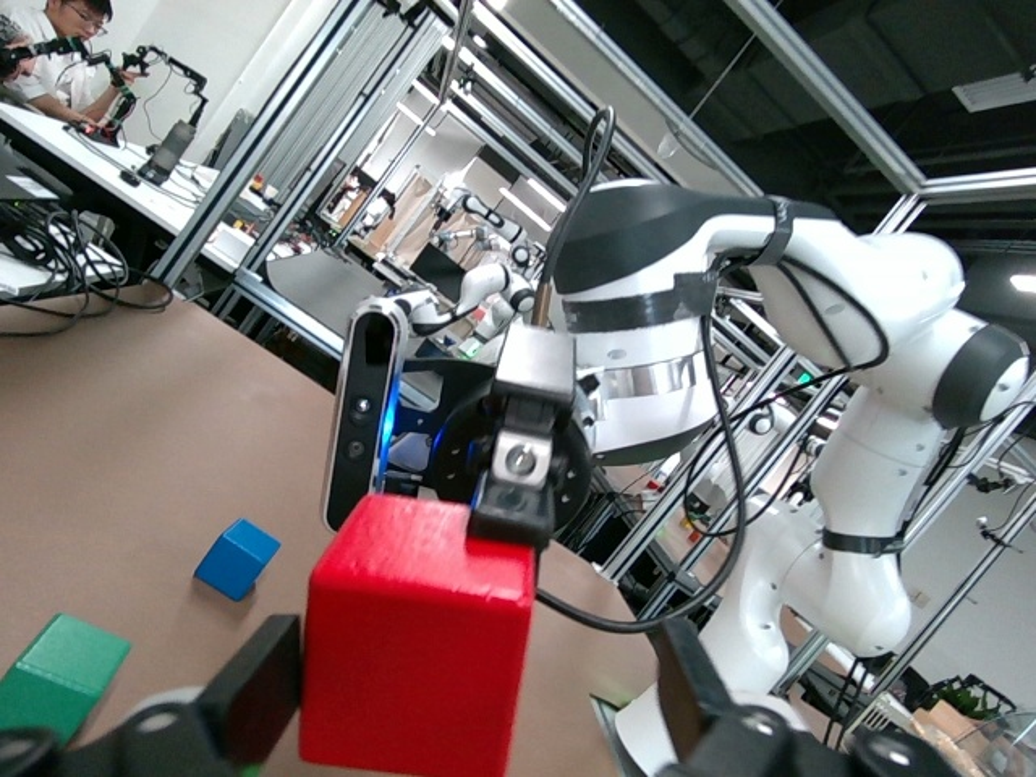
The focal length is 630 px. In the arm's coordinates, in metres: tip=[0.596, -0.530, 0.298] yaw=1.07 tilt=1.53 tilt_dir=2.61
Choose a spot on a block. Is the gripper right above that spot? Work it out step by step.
Block: at (418, 635)
Where the gripper would land: (483, 632)
Gap right in the picture: about -0.017 m
Gap up in the picture: about -0.019 m
Picture right, in the arm's axes = (cos(yaw), sin(yaw)) = (cos(1.07), sin(1.07)) = (0.480, 0.877)
Picture up, in the arm's axes = (-sin(yaw), cos(yaw)) = (-0.877, 0.480)
Move = gap right * picture right + gap up * picture up = -0.017 * (0.480, 0.877) + (-0.019) * (-0.877, 0.480) = (0.009, -0.024) m
New position = tip + move = (0.596, -0.530) + (0.009, -0.024) = (0.605, -0.554) m
Distance to move = sqrt(0.009^2 + (-0.024)^2) = 0.026 m
Lined up (within 0.02 m)? 0.026 >= 0.02, so no
